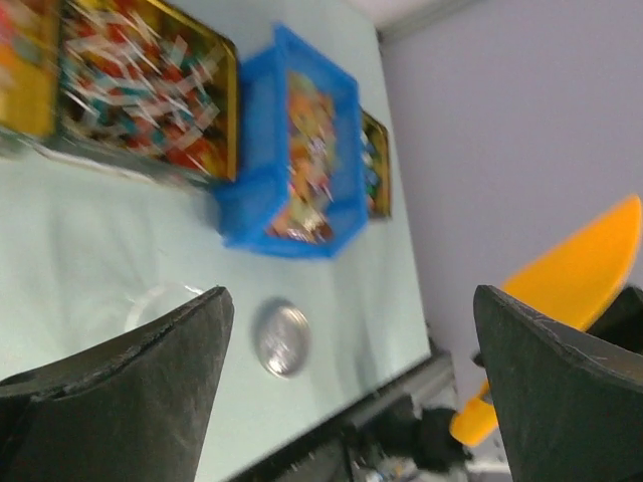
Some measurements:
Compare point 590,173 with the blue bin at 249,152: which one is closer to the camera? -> It looks like the blue bin at 249,152 is nearer.
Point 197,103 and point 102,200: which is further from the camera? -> point 197,103
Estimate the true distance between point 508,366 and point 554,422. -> Estimated: 1.0in.
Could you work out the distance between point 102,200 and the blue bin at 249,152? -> Around 6.0in.
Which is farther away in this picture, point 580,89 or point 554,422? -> The farther one is point 580,89.
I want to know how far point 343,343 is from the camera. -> It's 25.5in away.
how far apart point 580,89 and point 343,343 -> That's roughly 24.4in.
